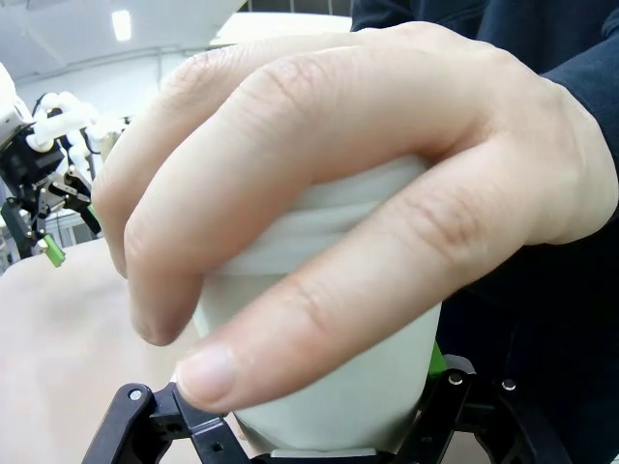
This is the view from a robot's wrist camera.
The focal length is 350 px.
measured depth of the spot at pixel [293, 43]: 7.7 centimeters
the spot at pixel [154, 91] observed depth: 539.3 centimeters
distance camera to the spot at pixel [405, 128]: 6.4 centimeters
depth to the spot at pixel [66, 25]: 277.5 centimeters
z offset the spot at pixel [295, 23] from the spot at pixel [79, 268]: 507.6 centimeters
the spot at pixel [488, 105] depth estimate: 6.8 centimeters
